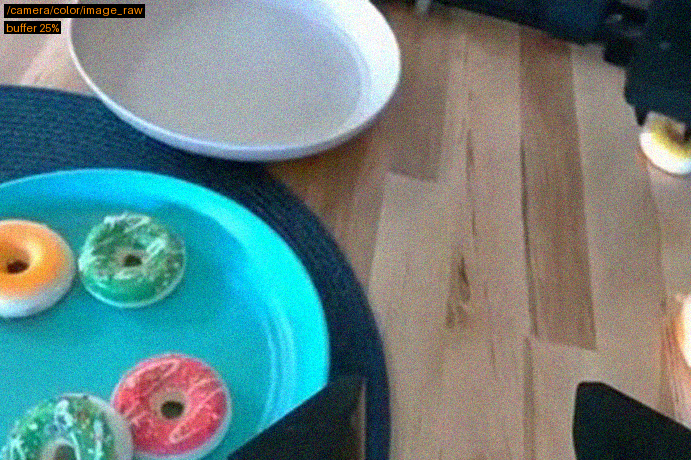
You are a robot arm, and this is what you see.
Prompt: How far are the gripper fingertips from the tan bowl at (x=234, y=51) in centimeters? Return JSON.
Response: {"estimate_cm": 41.3}

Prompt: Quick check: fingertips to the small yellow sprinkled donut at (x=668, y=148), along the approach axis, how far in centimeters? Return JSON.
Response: {"estimate_cm": 40.4}

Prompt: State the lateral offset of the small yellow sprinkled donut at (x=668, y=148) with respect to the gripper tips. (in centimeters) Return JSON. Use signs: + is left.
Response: {"left_cm": -16.8}

